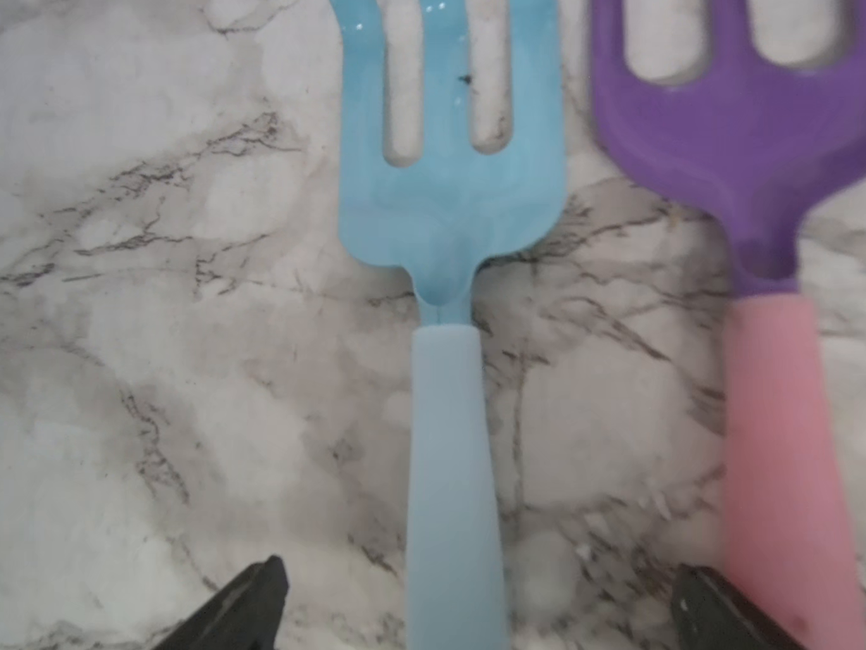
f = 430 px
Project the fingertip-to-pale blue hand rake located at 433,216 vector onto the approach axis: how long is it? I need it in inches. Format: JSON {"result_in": 2.3}
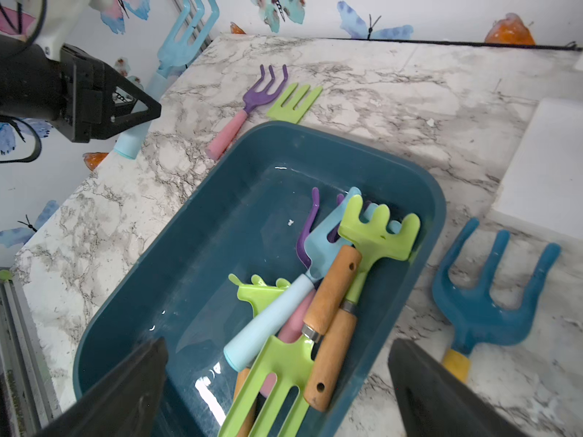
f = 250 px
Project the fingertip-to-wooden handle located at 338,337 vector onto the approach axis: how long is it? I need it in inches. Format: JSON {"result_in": 3.4}
